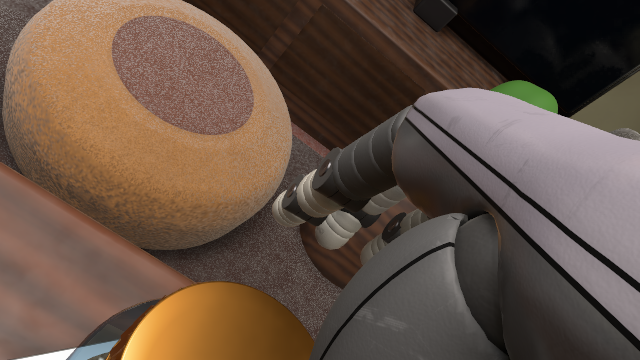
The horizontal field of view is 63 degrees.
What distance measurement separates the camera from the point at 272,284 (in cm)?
142.3

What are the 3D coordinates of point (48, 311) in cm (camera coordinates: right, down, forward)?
(-19.5, 9.4, 37.4)

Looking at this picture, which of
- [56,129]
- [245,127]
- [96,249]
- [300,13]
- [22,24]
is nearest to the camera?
[96,249]

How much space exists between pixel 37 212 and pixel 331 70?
135.2cm

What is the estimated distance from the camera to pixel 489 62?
1930 mm

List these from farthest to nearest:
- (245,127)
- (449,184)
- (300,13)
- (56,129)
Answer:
1. (300,13)
2. (245,127)
3. (56,129)
4. (449,184)

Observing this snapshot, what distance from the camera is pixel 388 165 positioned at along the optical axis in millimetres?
139

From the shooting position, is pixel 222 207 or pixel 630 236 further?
pixel 222 207

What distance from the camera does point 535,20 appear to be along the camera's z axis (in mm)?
1718

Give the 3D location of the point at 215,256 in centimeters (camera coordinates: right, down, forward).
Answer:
(-27.3, 20.0, 136.1)

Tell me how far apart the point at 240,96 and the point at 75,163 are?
439mm

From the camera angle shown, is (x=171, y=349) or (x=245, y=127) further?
(x=245, y=127)

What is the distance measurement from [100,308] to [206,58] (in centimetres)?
101.6

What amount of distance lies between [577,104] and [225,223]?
4.486ft

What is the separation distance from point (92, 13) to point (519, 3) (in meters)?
1.287

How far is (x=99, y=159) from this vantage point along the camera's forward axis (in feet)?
3.412

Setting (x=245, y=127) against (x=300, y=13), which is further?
(x=300, y=13)

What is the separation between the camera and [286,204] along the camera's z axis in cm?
18.6

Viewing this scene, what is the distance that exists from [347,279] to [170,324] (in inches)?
55.10

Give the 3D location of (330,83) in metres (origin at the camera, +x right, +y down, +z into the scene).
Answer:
(0.034, -0.317, 1.712)

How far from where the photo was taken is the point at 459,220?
82 mm

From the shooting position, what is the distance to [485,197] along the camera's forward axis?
0.080 metres

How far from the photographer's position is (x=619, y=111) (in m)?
3.328
